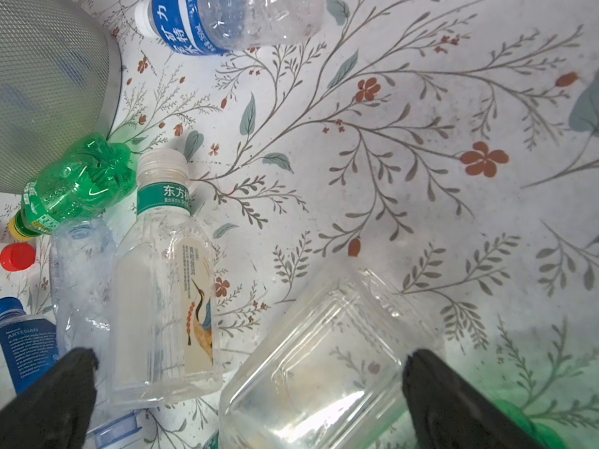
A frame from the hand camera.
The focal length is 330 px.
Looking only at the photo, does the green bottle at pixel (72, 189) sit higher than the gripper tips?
yes

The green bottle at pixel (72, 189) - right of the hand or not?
no

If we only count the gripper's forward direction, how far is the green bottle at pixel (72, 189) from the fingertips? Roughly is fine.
about 19 cm

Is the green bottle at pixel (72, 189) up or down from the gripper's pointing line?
down

